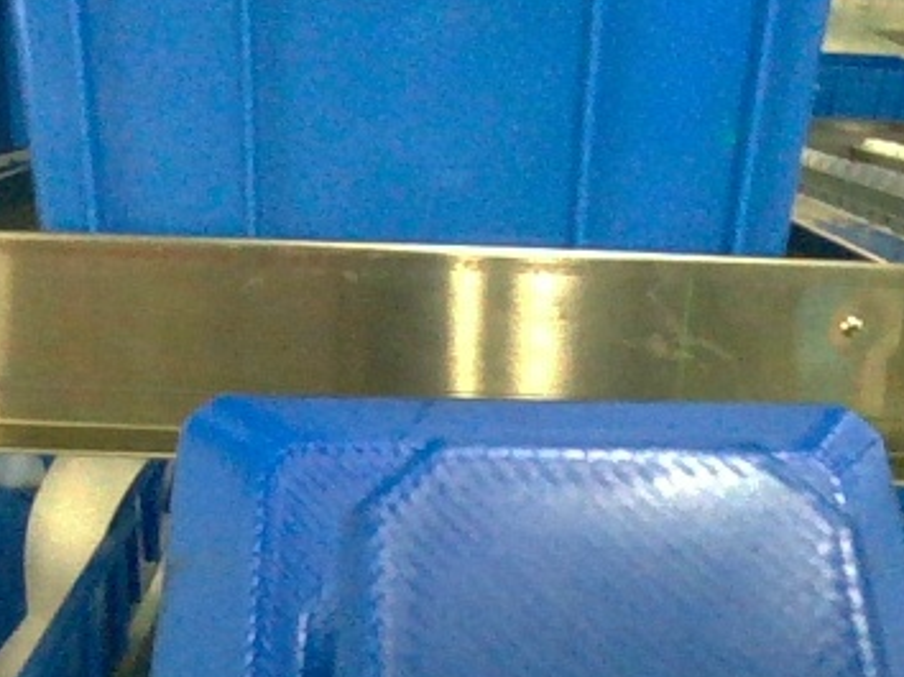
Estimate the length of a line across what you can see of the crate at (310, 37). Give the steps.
Actual span ≈ 30.2 cm
Edge pixels: (19, 29), (815, 51)
Span in the image = √((815 - 19)² + (51 - 29)²) = 796 px
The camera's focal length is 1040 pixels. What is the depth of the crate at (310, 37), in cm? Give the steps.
Depth = focal length · actual span / span in the image = 1040 · 30.2 / 796 = 39.5 cm
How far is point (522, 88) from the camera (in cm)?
39.3
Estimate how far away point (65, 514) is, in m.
1.014
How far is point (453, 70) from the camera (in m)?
0.391
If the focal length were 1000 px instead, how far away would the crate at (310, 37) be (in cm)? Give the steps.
Depth = focal length · actual span / span in the image = 1000 · 30.2 / 796 = 37.9 cm
